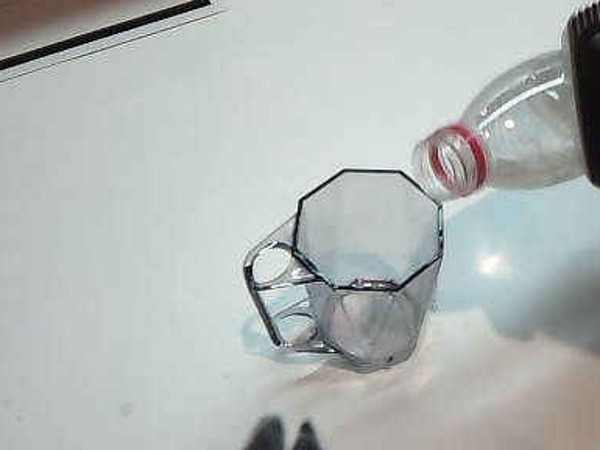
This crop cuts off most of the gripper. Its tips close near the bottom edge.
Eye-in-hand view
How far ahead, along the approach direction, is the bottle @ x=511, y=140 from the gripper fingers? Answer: about 220 mm
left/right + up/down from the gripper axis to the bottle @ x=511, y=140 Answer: 77 mm right, then 65 mm down
